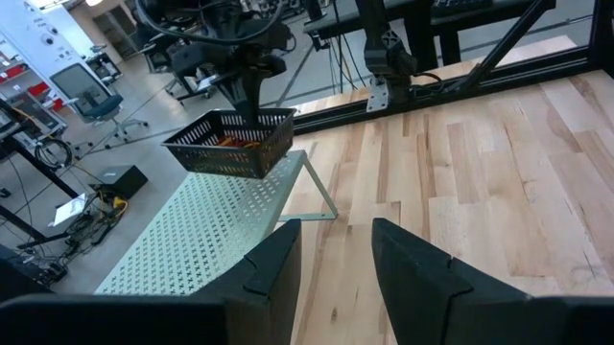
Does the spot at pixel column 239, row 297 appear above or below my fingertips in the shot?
below
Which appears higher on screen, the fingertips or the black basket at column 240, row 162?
the black basket at column 240, row 162
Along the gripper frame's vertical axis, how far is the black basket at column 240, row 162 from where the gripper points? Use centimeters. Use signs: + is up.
-5.9
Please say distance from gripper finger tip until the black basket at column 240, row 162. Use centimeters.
28.8
